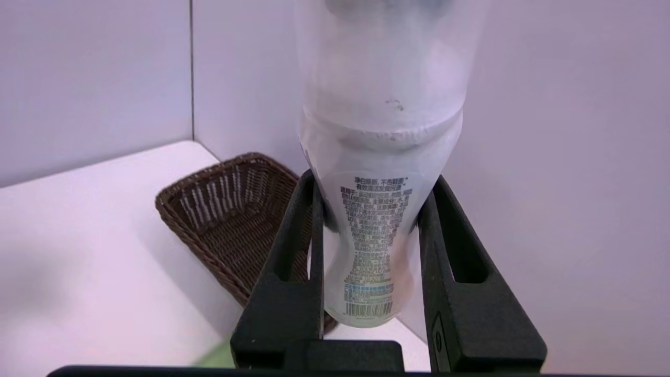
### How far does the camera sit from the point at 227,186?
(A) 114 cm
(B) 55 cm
B

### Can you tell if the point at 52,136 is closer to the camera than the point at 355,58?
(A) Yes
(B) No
B

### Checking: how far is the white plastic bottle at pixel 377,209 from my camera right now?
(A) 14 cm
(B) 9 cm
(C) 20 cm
B

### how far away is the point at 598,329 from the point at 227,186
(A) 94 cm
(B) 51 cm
B

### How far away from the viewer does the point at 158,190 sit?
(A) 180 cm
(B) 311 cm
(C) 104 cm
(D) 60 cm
D

